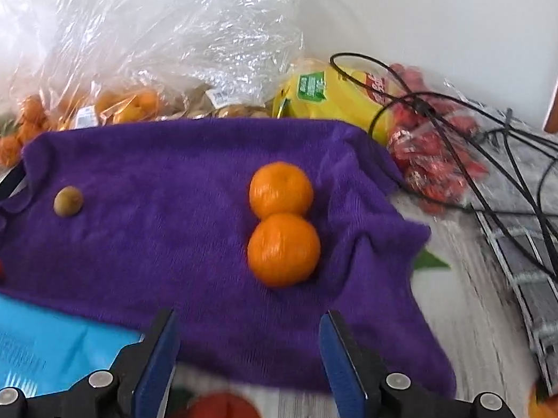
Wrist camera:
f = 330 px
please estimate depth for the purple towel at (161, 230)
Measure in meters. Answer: 0.243 m.
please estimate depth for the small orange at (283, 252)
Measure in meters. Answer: 0.184 m.
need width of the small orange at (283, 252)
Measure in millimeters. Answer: Roughly 43 mm.
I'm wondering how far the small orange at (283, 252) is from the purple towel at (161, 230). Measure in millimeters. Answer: I'd say 105 mm.
